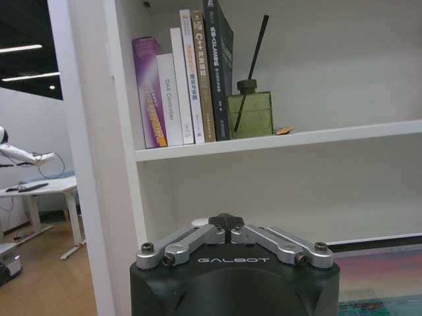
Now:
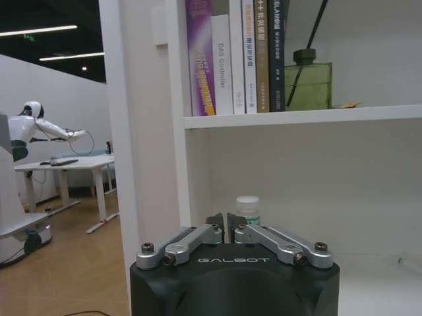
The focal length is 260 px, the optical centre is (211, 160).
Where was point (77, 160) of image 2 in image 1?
[47, 184]
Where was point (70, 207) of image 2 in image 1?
[42, 233]
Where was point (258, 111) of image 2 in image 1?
[206, 140]
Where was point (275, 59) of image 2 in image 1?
[217, 92]
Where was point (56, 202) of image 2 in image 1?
[26, 229]
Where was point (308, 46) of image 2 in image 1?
[250, 76]
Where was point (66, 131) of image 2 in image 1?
[34, 155]
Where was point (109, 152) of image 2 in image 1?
hidden
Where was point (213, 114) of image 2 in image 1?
[165, 144]
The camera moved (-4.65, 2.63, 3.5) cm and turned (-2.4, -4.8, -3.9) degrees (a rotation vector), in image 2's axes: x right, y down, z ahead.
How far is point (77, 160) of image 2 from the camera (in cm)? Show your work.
Same point in image 1: (47, 184)
Lens distortion: small
With the camera's turn undone = (47, 184) rotated by (2.4, 4.8, 3.9) degrees = (75, 162)
Parallax in x = 75 - 77 = -2 px, too small to triangulate
Estimated depth: about 322.5 cm
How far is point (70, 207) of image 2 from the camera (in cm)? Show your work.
Same point in image 1: (42, 233)
Lens distortion: small
With the camera's turn undone = (42, 233) rotated by (2.4, 4.8, 3.9) degrees = (69, 208)
Parallax in x = 69 - 70 = -1 px, too small to triangulate
Estimated depth: about 364.4 cm
